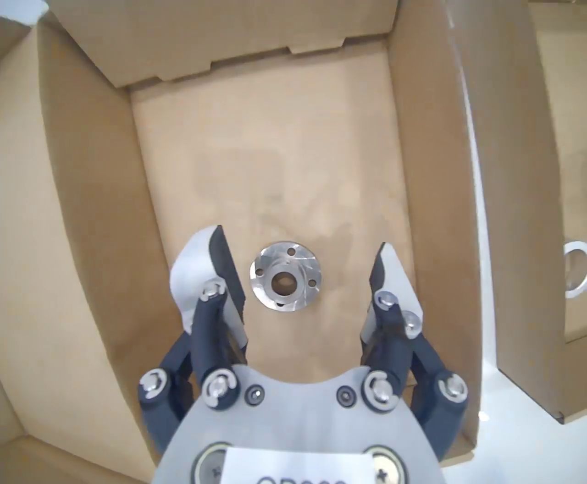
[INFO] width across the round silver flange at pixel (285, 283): 56mm
